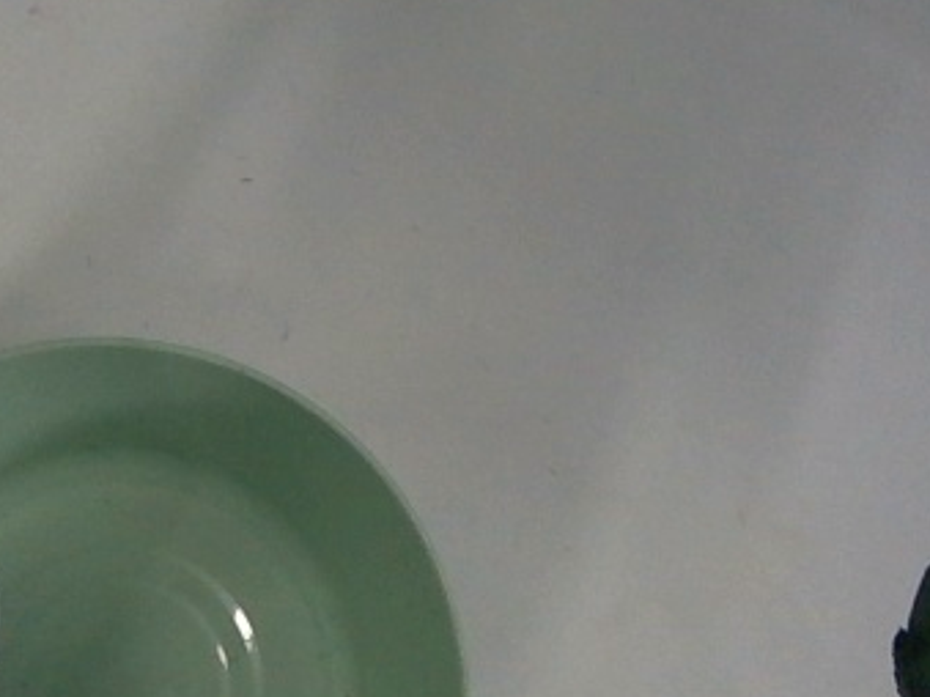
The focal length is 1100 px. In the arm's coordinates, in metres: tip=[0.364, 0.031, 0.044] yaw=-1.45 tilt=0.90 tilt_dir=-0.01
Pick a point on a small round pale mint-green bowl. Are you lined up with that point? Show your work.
Small round pale mint-green bowl: pixel (100, 654)
Going straight down, the gripper lands at: (303, 666)
Offset right in the picture ~ -0.040 m
Offset up in the picture ~ 0.001 m
Picture right, in the arm's axes = (cos(yaw), sin(yaw)) = (cos(-1.45), sin(-1.45)) = (0.121, -0.993)
Picture up, in the arm's axes = (-sin(yaw), cos(yaw)) = (0.993, 0.121)
Move = offset right * picture right + offset up * picture up = -0.040 * (0.121, -0.993) + 0.001 * (0.993, 0.121) = (-0.004, 0.040) m
Target = tip + move = (0.364, 0.031) + (-0.004, 0.040) = (0.360, 0.071) m
Distance to move = sqrt((-0.004)**2 + 0.040**2) = 0.040 m
Lined up (within 0.02 m)? 0.040 >= 0.02, so no
